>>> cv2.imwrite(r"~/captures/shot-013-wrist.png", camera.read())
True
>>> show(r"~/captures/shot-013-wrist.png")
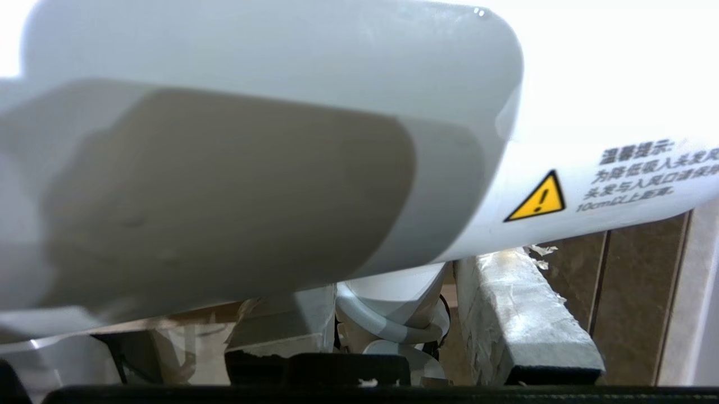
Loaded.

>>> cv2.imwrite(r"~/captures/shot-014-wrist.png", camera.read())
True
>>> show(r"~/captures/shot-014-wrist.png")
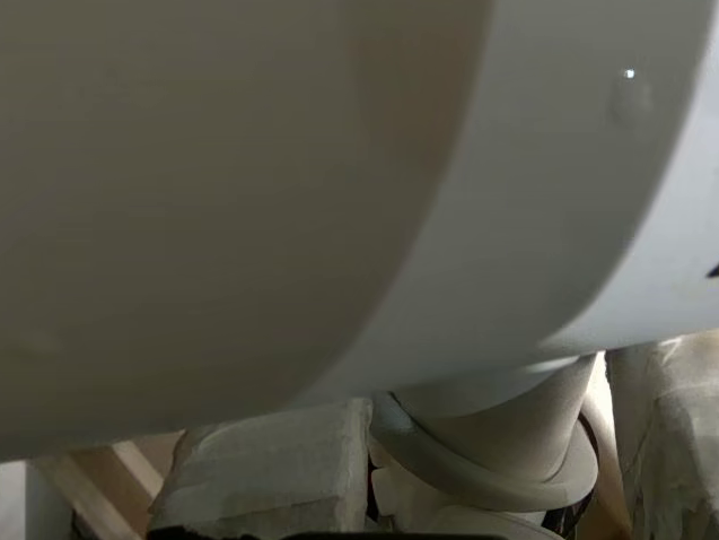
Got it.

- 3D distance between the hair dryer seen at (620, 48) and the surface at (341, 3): 0.021 meters
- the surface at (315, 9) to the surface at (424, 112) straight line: 0.011 meters
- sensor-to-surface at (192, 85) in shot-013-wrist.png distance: 0.047 meters
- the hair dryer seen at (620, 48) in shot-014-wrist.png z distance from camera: 0.053 meters
